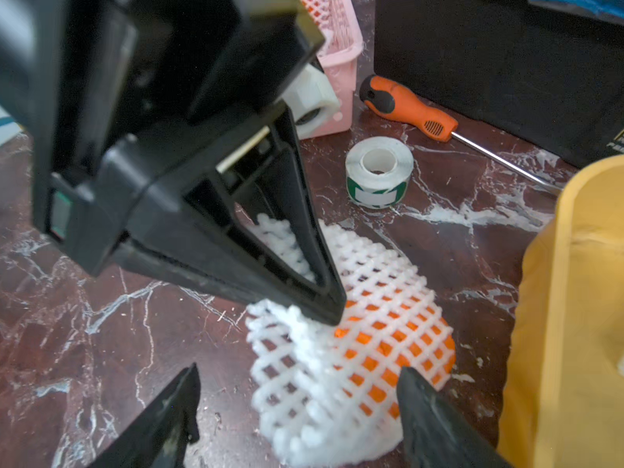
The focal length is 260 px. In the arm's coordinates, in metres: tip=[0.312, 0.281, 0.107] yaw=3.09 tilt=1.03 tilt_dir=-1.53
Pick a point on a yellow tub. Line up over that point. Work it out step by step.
Yellow tub: pixel (596, 263)
Spot straight below the gripper: (297, 380)
Error right in the picture ~ 0.190 m
Error up in the picture ~ 0.070 m
Picture right, in the arm's axes = (cos(yaw), sin(yaw)) = (cos(3.09), sin(3.09)) = (-0.999, 0.052)
Picture up, in the arm's axes = (-sin(yaw), cos(yaw)) = (-0.052, -0.999)
Move = error right * picture right + error up * picture up = 0.190 * (-0.999, 0.052) + 0.070 * (-0.052, -0.999) = (-0.193, -0.060) m
New position = tip + move = (0.312, 0.281) + (-0.193, -0.060) = (0.119, 0.221) m
Distance to move = sqrt((-0.193)**2 + (-0.060)**2) = 0.202 m
Lined up before the move (within 0.02 m)? 0.202 >= 0.02, so no
